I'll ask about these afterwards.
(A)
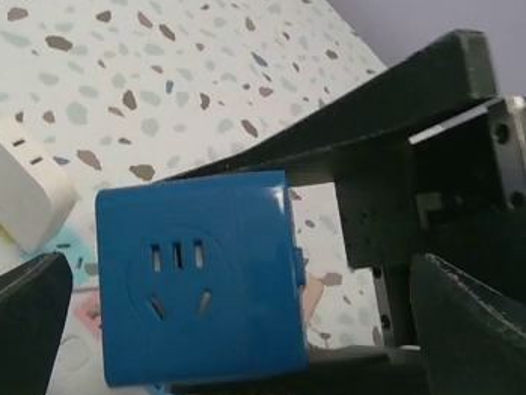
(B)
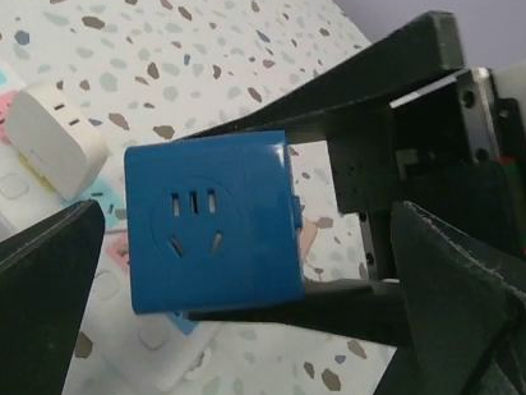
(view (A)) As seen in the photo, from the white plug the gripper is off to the right.
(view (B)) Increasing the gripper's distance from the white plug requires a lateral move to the right.
